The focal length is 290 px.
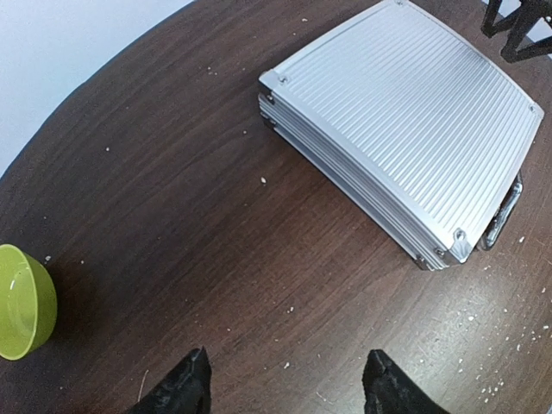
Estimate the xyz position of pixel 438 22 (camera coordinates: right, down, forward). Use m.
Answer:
(0.162, -0.201, 0.228)

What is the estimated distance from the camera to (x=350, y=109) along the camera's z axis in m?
0.20

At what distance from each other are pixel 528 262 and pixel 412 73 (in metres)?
0.22

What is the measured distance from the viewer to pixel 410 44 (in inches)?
8.61

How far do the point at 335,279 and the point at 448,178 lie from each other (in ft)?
0.39

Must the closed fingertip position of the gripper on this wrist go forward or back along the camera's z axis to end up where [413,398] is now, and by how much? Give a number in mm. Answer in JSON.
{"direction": "back", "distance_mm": 33}

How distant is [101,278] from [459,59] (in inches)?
15.81

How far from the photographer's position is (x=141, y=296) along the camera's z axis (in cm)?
23.3

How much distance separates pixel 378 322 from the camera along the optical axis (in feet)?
0.73

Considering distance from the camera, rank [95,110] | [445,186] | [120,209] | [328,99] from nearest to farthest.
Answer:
[445,186], [328,99], [120,209], [95,110]

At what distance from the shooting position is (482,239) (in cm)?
23.0

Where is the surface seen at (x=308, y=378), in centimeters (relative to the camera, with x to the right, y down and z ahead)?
(2.0, 13.3, 21.2)

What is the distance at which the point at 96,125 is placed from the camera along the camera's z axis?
0.28m

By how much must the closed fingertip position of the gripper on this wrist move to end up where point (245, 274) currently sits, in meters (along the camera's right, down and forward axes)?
(-0.033, -0.004, 0.143)

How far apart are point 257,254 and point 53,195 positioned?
9.78 inches

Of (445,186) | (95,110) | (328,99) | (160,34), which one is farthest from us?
(160,34)

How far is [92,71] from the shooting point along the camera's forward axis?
12.00 inches

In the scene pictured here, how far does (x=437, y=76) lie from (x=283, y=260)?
0.21 meters

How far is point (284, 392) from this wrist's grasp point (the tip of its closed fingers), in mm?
149

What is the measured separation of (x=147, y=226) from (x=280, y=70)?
0.592 ft

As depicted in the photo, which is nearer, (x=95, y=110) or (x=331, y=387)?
(x=331, y=387)

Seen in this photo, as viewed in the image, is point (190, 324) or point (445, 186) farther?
point (190, 324)

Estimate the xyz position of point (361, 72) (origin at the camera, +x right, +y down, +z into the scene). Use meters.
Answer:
(0.063, -0.115, 0.210)

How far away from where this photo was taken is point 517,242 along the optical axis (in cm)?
23.3

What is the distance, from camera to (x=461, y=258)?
171 mm

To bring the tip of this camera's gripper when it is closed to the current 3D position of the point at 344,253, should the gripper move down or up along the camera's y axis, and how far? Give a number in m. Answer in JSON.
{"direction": "up", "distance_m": 0.022}

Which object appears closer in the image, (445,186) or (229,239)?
(445,186)
